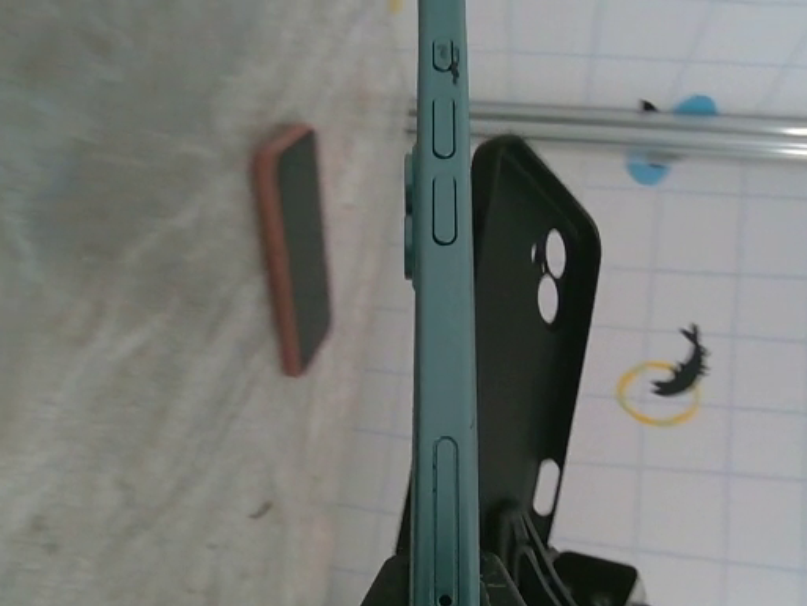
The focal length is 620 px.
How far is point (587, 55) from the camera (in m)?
0.603
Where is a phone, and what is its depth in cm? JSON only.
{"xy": [285, 164], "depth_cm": 34.0}
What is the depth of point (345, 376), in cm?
53.9
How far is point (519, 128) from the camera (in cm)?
68.4
